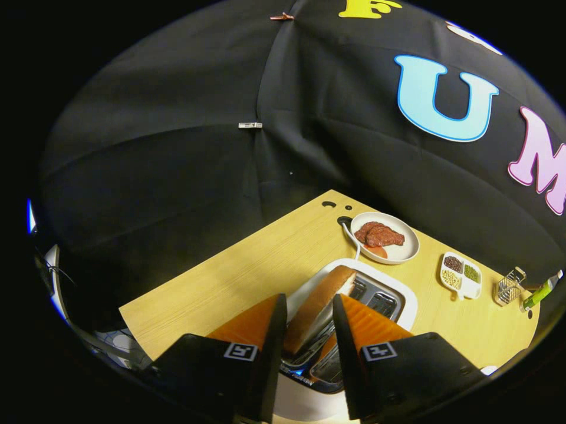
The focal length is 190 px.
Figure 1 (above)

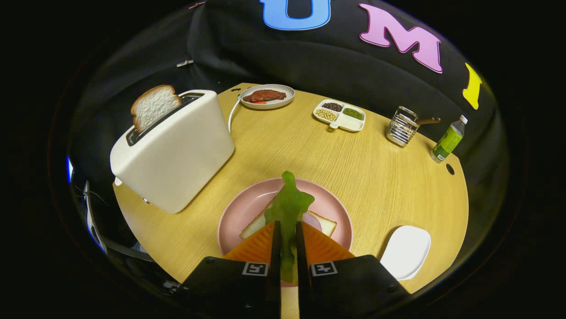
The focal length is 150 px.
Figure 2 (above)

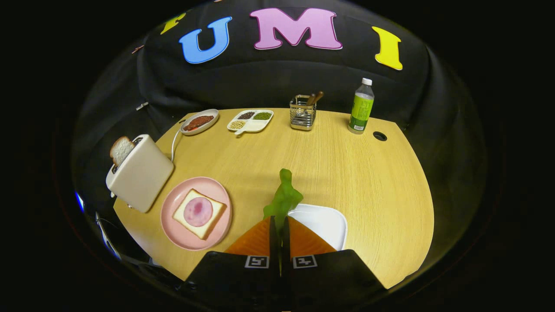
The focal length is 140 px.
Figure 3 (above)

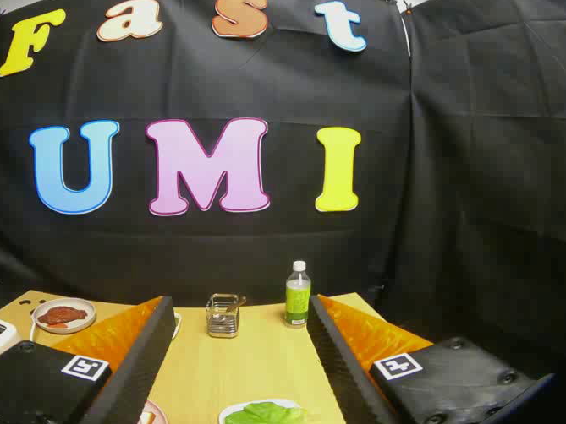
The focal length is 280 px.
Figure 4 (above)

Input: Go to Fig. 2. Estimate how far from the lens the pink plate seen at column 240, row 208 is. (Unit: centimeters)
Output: about 22.3 centimeters
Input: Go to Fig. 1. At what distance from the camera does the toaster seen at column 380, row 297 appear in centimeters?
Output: about 15.3 centimeters
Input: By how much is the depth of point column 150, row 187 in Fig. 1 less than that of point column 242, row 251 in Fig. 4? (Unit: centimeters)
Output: 32.8 centimeters
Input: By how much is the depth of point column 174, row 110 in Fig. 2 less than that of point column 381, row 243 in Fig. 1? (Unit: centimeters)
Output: 23.2 centimeters
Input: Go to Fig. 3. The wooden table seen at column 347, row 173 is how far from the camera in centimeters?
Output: about 32.0 centimeters
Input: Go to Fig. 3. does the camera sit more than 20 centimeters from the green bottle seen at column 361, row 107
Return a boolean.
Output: true
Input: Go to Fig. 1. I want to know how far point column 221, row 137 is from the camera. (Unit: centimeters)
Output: about 59.6 centimeters
